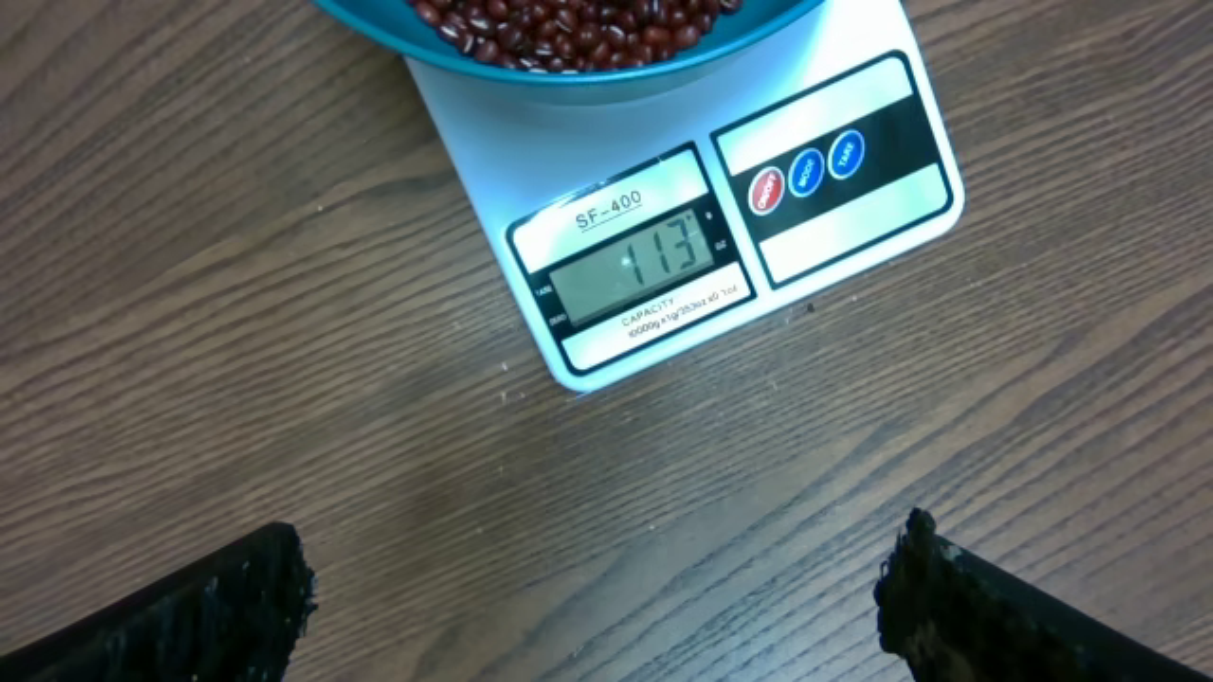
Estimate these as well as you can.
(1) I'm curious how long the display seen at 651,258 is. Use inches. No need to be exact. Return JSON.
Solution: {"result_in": 2}
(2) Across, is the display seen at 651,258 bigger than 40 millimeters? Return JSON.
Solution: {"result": false}
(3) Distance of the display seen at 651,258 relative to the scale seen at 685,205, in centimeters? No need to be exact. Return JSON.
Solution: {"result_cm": 2}
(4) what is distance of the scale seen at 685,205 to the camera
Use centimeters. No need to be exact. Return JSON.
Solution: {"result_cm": 20}
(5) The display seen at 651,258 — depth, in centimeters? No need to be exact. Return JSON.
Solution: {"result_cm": 21}
